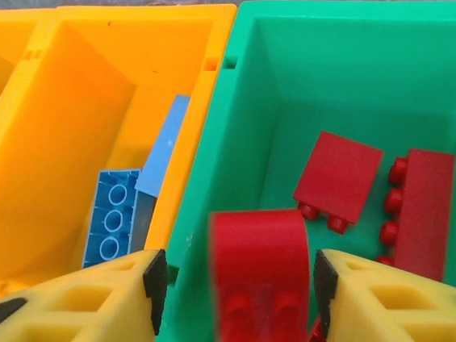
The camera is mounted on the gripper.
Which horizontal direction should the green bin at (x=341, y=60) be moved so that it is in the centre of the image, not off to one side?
left
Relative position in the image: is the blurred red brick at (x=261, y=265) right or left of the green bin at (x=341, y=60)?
left
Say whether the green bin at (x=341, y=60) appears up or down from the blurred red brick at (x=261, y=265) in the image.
up
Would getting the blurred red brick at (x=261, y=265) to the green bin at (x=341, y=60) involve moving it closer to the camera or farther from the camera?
farther
